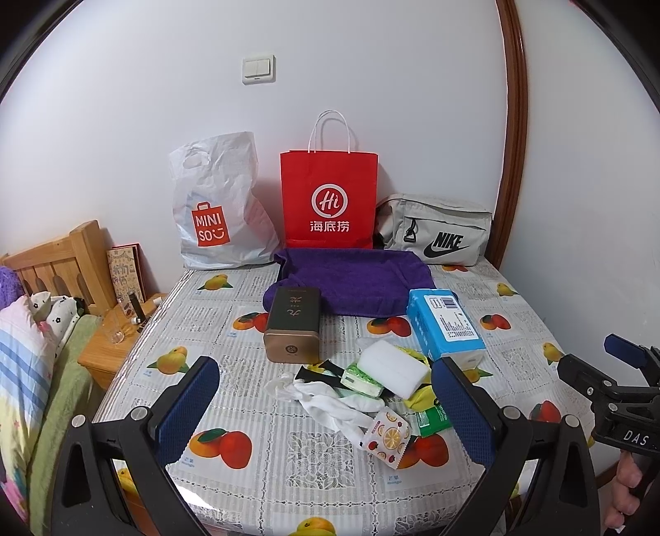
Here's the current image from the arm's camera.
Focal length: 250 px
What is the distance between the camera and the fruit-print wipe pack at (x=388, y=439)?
Estimated at 25.8 centimeters.
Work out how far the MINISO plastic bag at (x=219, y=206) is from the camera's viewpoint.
About 49.1 centimeters.
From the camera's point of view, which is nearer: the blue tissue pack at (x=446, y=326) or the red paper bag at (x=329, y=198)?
The blue tissue pack is nearer.
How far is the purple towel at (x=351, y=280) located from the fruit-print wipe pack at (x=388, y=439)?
Around 37.4 centimeters, point to point.
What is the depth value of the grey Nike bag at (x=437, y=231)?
About 61.3 centimeters.
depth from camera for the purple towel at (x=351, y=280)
The camera is 57.5 centimeters from the purple towel at (x=351, y=280).
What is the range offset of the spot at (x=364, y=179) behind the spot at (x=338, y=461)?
My estimate is 30.7 centimeters.
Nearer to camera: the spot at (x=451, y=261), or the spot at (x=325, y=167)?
The spot at (x=325, y=167), by the look of it.
